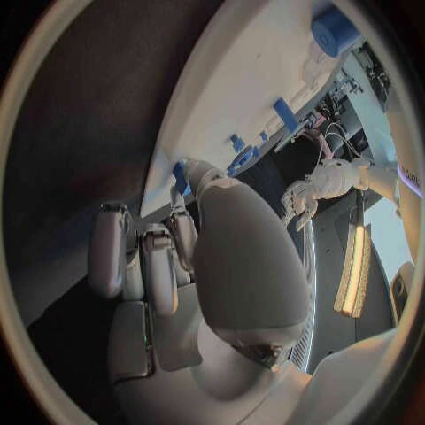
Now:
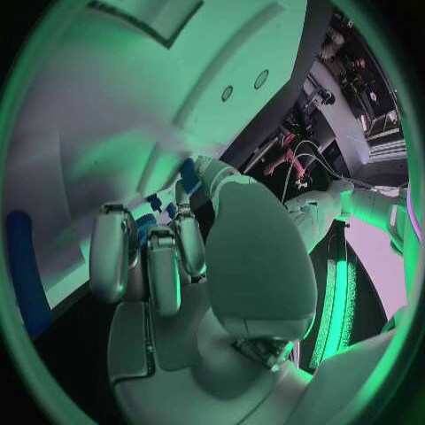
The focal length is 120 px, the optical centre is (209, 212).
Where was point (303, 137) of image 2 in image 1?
[332, 120]
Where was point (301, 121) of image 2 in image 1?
[330, 107]
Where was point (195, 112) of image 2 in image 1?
[297, 99]
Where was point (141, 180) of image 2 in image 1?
[271, 119]
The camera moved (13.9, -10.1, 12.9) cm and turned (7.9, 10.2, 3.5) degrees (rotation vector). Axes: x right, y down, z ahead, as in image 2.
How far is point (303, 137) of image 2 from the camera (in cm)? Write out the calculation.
In image 1: (332, 120)
Lens distortion: too large to triangulate
Depth by eye: about 40.7 cm
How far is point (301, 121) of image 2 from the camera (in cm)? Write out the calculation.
In image 1: (330, 107)
Lens distortion: too large to triangulate
Depth by eye: about 37.7 cm
